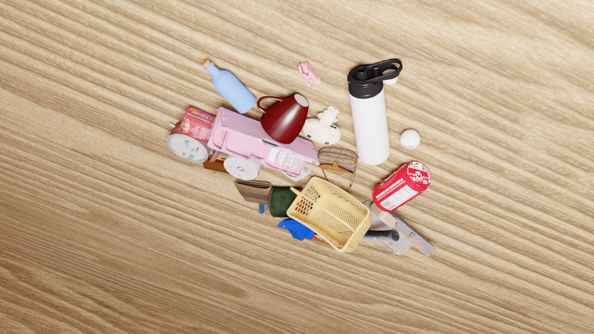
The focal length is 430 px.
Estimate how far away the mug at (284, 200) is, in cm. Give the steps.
Endpoints: (282, 186), (282, 217)
True span ≈ 8.5 cm
Span in the image = 217 − 186 = 31 px
Distance from the camera = focal length × true span ÷ span in the image = 430 × 8.5 ÷ 31 = 117.9 cm
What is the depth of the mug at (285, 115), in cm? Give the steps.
Endpoints: (256, 105), (308, 105)
True span ≈ 10.7 cm
Span in the image = 308 − 256 = 52 px
Distance from the camera = focal length × true span ÷ span in the image = 430 × 10.7 ÷ 52 = 88.5 cm
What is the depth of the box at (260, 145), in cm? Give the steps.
Endpoints: (213, 123), (319, 163)
True span ≈ 24.2 cm
Span in the image = √((319 − 213)² + (163 − 123)²) = 113 px
Distance from the camera = focal length × true span ÷ span in the image = 430 × 24.2 ÷ 113 = 92.1 cm
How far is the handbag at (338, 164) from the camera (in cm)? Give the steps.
Endpoints: (347, 149), (347, 190)
True span ≈ 10.2 cm
Span in the image = 190 − 149 = 41 px
Distance from the camera = focal length × true span ÷ span in the image = 430 × 10.2 ÷ 41 = 107.0 cm
